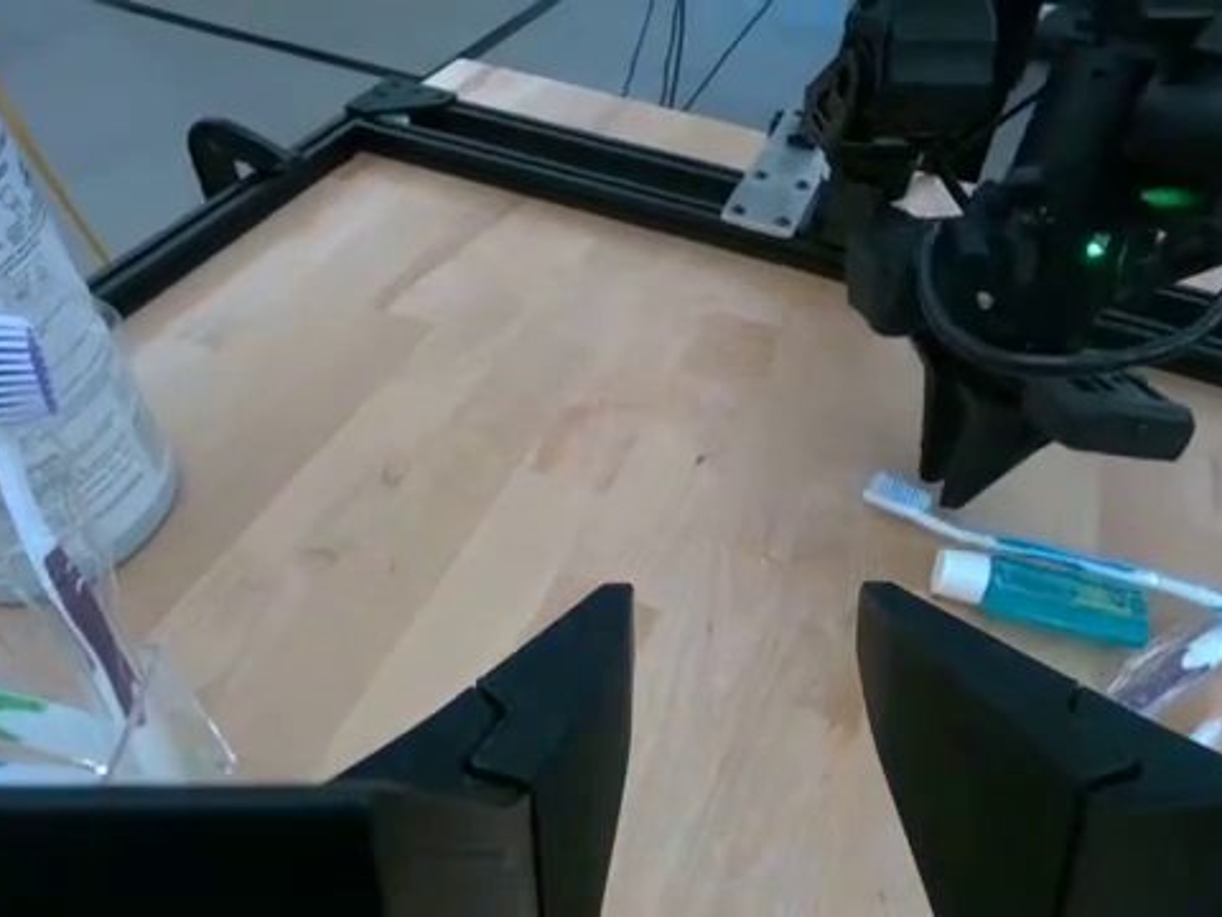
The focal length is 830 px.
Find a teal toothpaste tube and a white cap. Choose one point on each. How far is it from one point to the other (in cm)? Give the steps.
Teal toothpaste tube: pixel (1029, 594), depth ≈ 36.5 cm
White cap: pixel (961, 571), depth ≈ 37.2 cm
Offset across the image ≈ 3.0 cm
Depth offset = 37.2 - 36.5 = 0.7 cm
Distance = √(offset across the image² + depth offset²) = √(3.0² + 0.7²) = 3.1 cm
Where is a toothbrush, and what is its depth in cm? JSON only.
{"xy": [894, 495], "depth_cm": 41.6}
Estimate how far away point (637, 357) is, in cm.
47.4
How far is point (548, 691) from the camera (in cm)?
7.4
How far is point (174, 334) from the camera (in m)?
0.457
